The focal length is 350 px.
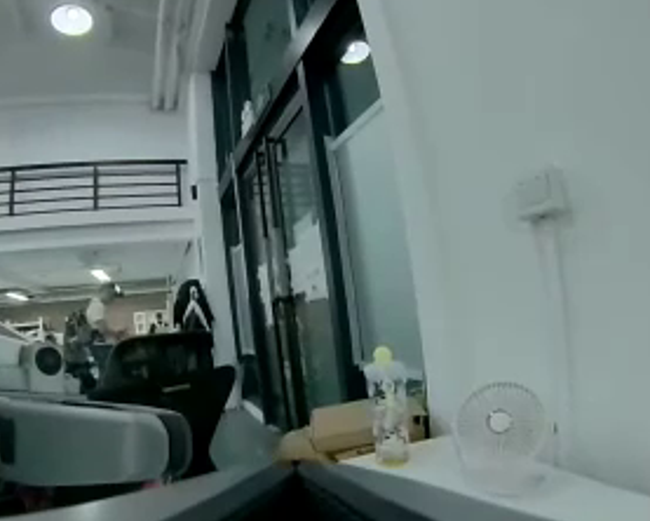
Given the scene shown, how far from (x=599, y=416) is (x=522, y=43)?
72.1 cm

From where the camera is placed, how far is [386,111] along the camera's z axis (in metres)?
0.99

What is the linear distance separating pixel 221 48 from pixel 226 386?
4582 millimetres

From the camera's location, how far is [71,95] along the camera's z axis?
4556 mm

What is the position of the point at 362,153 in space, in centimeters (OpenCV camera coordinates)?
(19.6, -55.4, 181.2)

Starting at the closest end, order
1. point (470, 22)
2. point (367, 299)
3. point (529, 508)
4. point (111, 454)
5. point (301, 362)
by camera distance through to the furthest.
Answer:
point (111, 454)
point (529, 508)
point (470, 22)
point (367, 299)
point (301, 362)

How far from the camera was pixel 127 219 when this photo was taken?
4.81 metres

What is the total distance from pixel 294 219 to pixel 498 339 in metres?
1.99

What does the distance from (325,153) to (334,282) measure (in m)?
0.77

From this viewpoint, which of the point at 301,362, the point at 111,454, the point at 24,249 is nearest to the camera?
the point at 111,454

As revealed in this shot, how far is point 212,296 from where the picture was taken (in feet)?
13.85

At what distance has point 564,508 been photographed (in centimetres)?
40.5

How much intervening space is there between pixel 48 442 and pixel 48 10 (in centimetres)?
575.8

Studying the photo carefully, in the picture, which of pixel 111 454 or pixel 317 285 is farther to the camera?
pixel 317 285

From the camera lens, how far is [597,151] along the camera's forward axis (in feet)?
1.71

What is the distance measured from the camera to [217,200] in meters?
4.47

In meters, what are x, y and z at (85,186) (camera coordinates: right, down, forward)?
(-3.560, -1.169, 4.657)

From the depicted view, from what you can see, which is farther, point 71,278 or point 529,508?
point 71,278

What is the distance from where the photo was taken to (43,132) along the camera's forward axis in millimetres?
4375

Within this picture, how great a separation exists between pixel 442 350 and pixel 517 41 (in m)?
0.71

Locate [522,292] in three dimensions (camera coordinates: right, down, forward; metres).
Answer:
(0.399, 0.059, 0.670)

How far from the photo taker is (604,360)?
0.52 metres

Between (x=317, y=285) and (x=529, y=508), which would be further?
(x=317, y=285)
